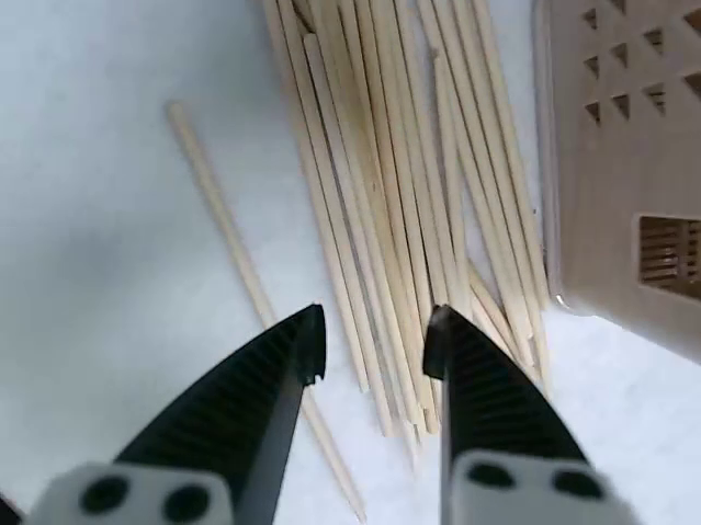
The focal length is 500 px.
Input: Looking at this photo, what's the depth of the chopsticks at pixel column 394, row 195?
Output: The chopsticks at pixel column 394, row 195 appears at a camera distance of 0.211m.
Input: How far is the chopsticks at pixel column 394, row 195 away from point column 193, row 492?
Output: The estimated distance from point column 193, row 492 to the chopsticks at pixel column 394, row 195 is 0.156m.
Input: How far from the camera would you say the basket wall at pixel column 624, row 163 is?
Output: The basket wall at pixel column 624, row 163 lies at roughly 0.164m from the camera.
Input: Which of these two is further from the camera: point column 554, row 192, point column 139, row 442?
Output: Of point column 554, row 192 and point column 139, row 442, the more distant from the viewpoint is point column 554, row 192.
Input: Point column 171, row 272 or point column 193, row 492: which one is nearer the camera?
Output: Of point column 171, row 272 and point column 193, row 492, nearest the camera position is point column 193, row 492.
Input: distance camera point column 311, row 126
Output: The estimated depth of point column 311, row 126 from the camera is 0.203m.
